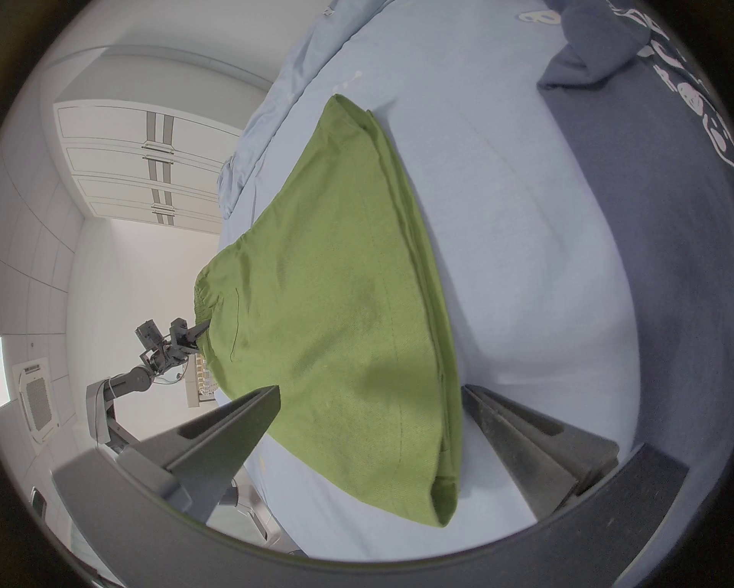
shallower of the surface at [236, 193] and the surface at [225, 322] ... the surface at [225, 322]
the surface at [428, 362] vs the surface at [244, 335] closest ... the surface at [428, 362]
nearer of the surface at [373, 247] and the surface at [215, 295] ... the surface at [373, 247]
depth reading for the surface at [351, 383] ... 10.1 cm
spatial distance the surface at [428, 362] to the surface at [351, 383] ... 4.7 cm
